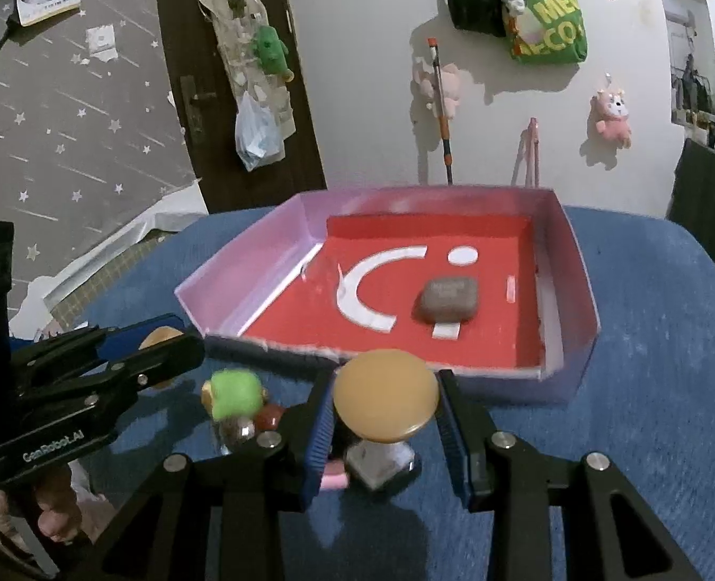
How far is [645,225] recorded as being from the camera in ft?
1.04

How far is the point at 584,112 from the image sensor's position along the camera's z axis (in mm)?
962

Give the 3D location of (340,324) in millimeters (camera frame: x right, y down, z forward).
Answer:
(-15, 30, 285)

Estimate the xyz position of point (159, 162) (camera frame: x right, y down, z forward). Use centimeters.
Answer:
(-58.0, -36.9, 76.1)

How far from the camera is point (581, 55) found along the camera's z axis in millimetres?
757

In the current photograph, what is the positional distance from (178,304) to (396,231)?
30.0cm

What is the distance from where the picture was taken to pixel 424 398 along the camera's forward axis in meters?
0.10

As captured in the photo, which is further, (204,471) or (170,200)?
(170,200)

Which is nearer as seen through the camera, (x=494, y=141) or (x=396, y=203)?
(x=396, y=203)

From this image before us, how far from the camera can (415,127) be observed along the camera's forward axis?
1.34m

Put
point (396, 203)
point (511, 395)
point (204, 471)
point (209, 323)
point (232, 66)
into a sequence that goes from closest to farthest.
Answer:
point (204, 471) < point (511, 395) < point (209, 323) < point (396, 203) < point (232, 66)

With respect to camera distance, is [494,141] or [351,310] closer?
[351,310]

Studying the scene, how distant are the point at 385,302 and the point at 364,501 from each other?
0.18 metres

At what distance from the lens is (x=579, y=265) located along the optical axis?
0.18 m

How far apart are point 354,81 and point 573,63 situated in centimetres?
99.2

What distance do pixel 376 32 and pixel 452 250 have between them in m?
1.35

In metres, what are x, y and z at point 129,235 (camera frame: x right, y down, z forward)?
(-0.618, -0.150, 0.711)

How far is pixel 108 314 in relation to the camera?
16.46 inches

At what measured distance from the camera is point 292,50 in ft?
4.09

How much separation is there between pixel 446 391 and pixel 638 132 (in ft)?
5.17

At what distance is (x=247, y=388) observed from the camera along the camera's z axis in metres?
0.21

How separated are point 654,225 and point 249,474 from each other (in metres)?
0.53

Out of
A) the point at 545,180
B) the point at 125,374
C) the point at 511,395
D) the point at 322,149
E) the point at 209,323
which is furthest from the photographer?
the point at 322,149
